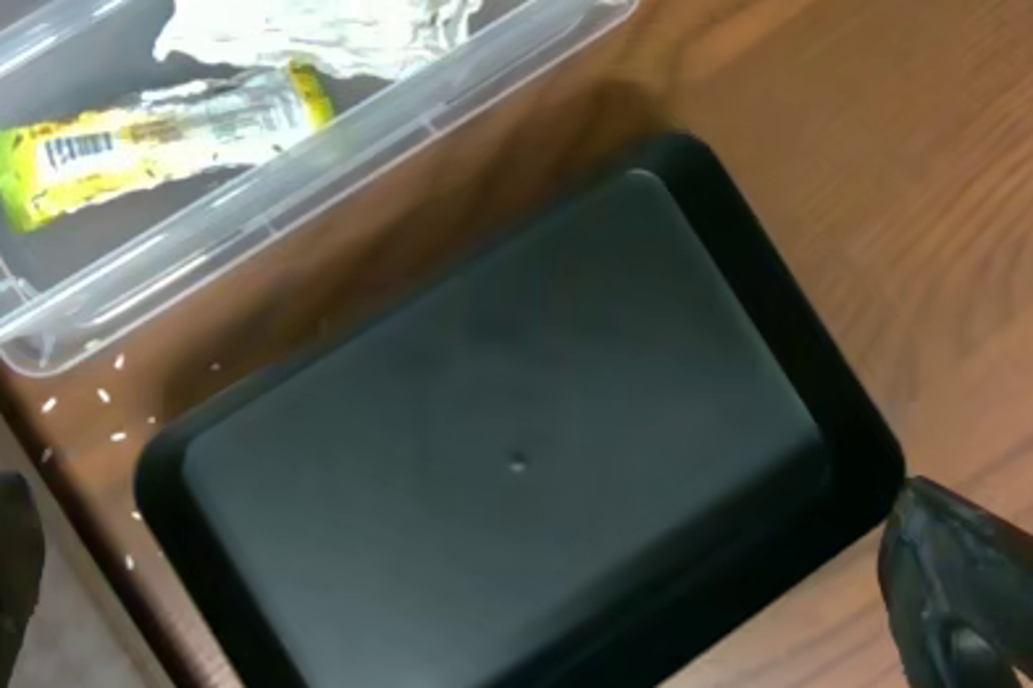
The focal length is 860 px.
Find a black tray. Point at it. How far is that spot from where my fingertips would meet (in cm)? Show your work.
Where the fingertips would meet: at (447, 553), depth ≈ 9.5 cm
Black tray: at (490, 505), depth ≈ 36.9 cm
Ahead = object depth - fingertip depth = 36.9 - 9.5 = 27.4 cm
Right of the fingertips ≈ 1.8 cm
Down from the fingertips ≈ 8.0 cm
Straight-line distance = √(ahead² + right² + down²) = √(27.4² + 1.8² + 8.0²) = 28.6 cm
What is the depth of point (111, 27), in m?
0.376
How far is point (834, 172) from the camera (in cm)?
40.5
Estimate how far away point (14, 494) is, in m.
0.092
